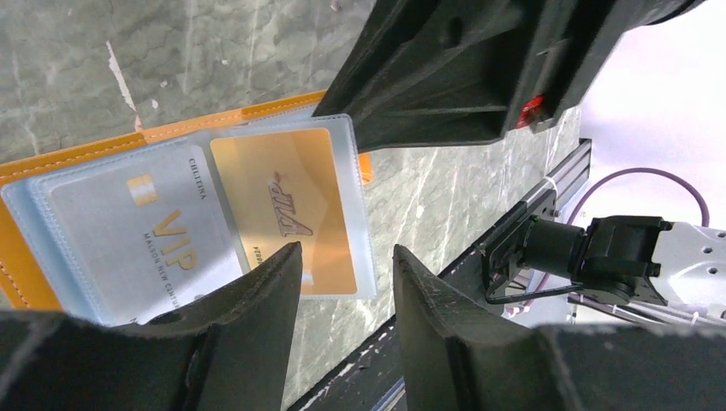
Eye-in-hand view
Input: From the tips of the fingers, how far forward along the approach axis is the gold card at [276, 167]?
[1] 1.8 cm
[2] 3.3 cm
Output: 2
Input: Before grasping the gold card, does the gripper need to go left?
[1] No
[2] Yes
Output: 2
